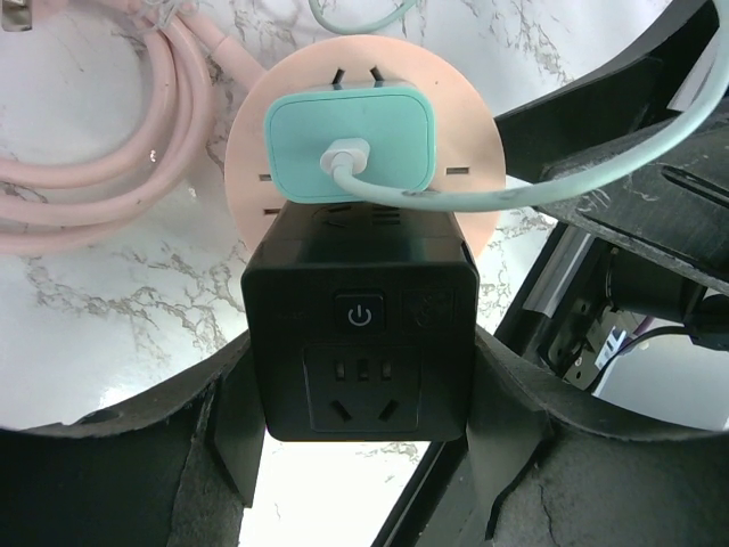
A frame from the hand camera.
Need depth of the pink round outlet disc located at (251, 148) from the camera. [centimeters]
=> 15.7
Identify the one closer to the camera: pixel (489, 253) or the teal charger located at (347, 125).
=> teal charger located at (347, 125)
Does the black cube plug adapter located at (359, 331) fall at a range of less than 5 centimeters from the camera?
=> no
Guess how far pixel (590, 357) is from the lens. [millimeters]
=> 365
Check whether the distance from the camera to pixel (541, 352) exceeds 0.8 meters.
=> no
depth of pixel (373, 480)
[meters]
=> 0.263
